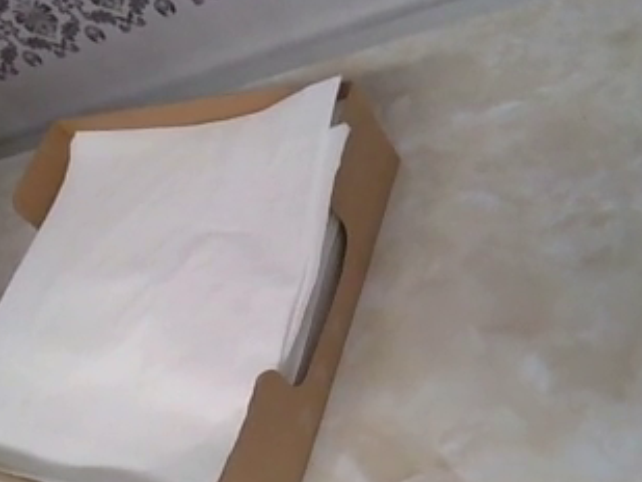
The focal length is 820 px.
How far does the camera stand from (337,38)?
520mm

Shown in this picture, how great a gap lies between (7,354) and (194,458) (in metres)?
0.151

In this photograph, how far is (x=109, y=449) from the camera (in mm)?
340

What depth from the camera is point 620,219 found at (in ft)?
1.139

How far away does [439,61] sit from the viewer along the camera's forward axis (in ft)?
1.474

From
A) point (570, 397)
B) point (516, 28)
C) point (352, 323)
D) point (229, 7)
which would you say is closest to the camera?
point (570, 397)

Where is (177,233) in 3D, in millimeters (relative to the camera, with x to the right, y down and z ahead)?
(-71, -3, 401)

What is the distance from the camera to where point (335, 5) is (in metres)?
0.514

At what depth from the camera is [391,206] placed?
40.8 cm

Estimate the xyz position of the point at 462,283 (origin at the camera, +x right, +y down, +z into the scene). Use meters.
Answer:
(0.061, 0.019, 0.364)

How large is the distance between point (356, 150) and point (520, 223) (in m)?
0.081

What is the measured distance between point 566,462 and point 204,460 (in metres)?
0.136

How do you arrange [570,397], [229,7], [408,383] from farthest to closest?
1. [229,7]
2. [408,383]
3. [570,397]

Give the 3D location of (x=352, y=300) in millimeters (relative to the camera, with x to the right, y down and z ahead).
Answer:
(14, 28, 379)

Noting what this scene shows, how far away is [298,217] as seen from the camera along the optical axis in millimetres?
358

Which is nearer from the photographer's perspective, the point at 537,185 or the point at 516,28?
the point at 537,185

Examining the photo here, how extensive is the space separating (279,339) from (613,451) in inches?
5.19

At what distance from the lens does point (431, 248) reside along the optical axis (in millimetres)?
383

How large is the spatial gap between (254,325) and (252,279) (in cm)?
2.4

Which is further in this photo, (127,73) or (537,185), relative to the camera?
(127,73)

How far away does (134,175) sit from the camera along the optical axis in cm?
44.7

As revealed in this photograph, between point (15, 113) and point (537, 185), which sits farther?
point (15, 113)

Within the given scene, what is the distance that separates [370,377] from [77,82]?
13.99 inches
